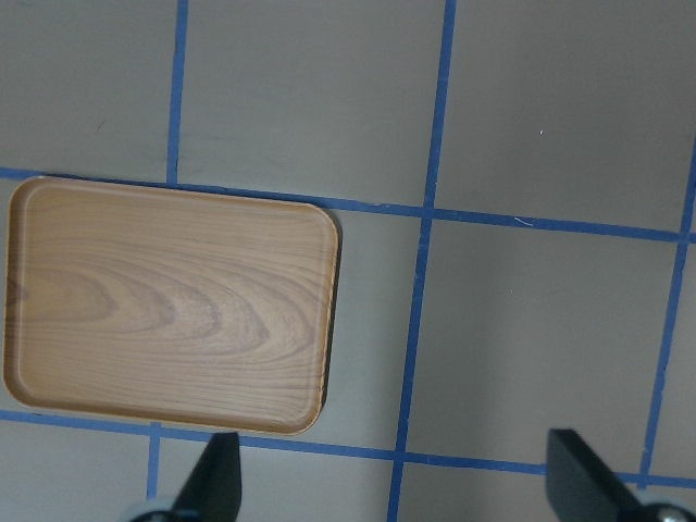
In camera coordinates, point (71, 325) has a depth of 48.5 cm.
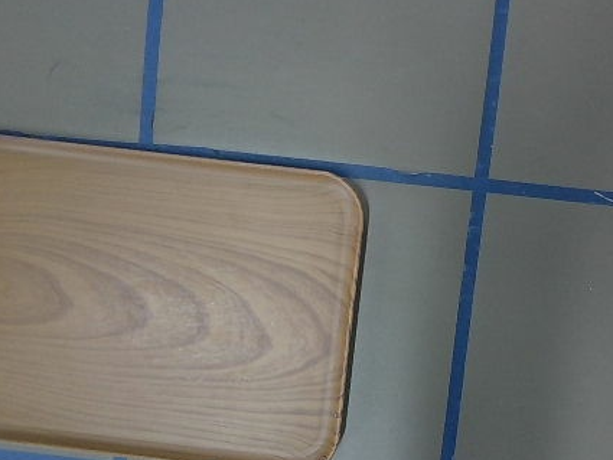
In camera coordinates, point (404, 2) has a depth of 46.9 cm.
